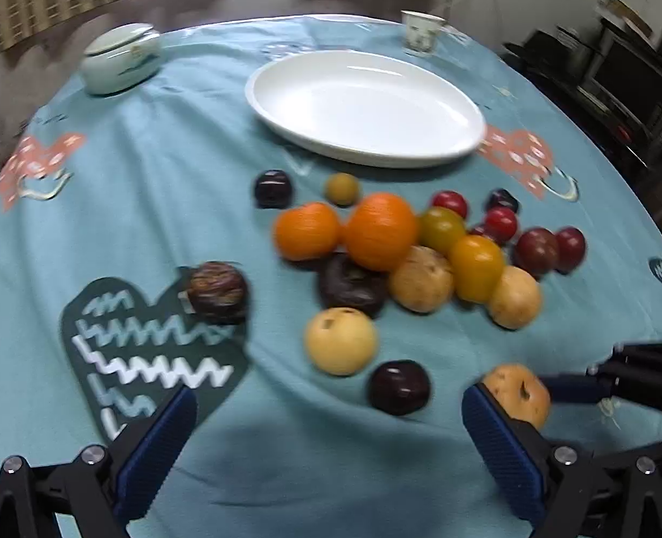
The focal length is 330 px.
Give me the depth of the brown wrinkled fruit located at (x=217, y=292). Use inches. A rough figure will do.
approximately 7 inches
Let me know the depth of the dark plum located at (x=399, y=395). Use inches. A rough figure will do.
approximately 6 inches
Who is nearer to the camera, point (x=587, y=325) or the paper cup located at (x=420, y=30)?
point (x=587, y=325)
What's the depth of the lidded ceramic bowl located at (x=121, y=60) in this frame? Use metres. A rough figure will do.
approximately 0.32 metres
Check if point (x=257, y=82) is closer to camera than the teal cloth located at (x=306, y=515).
no
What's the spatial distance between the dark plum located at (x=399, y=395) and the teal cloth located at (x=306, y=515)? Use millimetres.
approximately 81 millimetres
